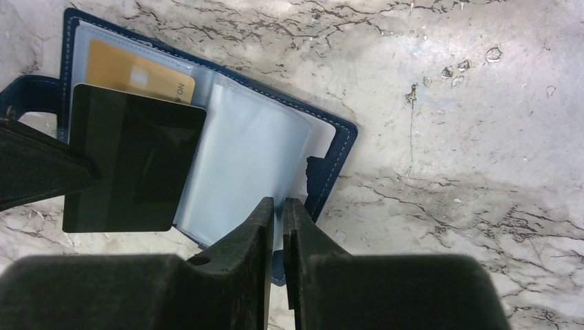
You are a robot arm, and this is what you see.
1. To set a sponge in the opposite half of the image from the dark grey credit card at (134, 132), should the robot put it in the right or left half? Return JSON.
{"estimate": "right"}
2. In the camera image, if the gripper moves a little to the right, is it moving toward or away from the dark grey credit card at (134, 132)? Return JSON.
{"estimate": "away from"}
